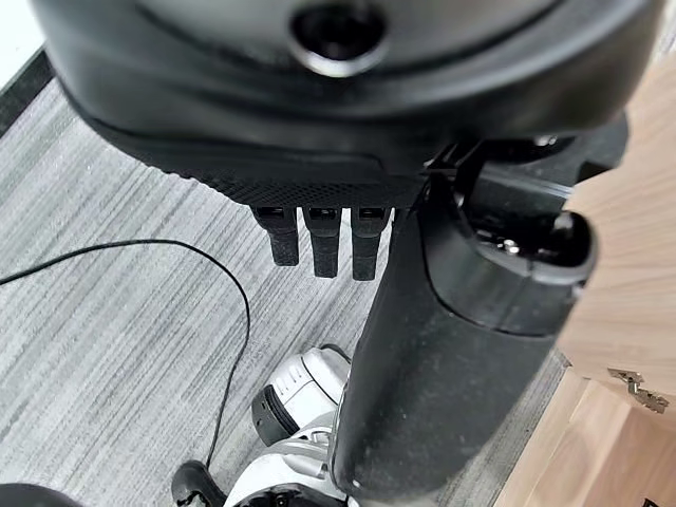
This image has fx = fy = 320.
In camera coordinates, pixel 80,206 has a depth of 58.7 cm.
The distance from the camera to pixel 128,388 is 57.0 cm.
A straight line from pixel 80,206 to pixel 155,174 would be 14.2 cm long.
Looking at pixel 368,488 and pixel 171,308, what sits nearer the lens is pixel 368,488.
Measured from the camera, pixel 155,174 is 61.0 cm away.
Along the camera's viewing axis, pixel 72,331 is 56.6 cm out.
